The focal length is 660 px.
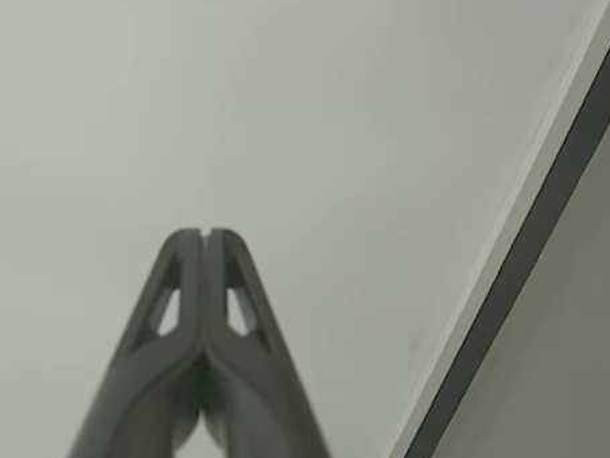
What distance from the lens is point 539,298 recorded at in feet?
2.651

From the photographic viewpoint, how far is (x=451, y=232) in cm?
77.6

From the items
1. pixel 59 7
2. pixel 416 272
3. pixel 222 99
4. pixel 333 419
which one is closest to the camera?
pixel 59 7

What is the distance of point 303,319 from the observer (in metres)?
0.808

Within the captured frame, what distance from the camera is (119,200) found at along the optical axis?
67.4 cm

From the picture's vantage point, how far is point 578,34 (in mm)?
669

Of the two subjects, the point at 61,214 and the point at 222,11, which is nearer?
the point at 222,11

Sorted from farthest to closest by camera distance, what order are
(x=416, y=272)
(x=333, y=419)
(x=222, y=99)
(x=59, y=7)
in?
(x=333, y=419), (x=416, y=272), (x=222, y=99), (x=59, y=7)

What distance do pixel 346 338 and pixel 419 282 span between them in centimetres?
11.5

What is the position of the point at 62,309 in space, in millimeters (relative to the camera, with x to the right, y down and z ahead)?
(-282, 93, 739)

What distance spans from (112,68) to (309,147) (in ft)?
0.698

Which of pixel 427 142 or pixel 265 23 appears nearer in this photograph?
pixel 265 23

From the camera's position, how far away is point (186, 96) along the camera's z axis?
0.626 metres

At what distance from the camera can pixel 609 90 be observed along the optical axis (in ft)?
2.303

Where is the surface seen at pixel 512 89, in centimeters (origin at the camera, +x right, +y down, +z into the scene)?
(20.5, -14.1, 68.8)

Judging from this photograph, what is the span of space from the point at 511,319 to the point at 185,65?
512mm

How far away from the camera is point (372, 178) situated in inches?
28.17

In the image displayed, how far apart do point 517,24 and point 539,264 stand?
296mm

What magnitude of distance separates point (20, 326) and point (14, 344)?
0.029 metres

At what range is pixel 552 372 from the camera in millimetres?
774

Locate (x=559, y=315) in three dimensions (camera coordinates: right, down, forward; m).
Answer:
(0.278, 0.095, 0.776)

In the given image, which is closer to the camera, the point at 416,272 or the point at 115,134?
the point at 115,134

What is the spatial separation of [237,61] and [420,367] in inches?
18.94
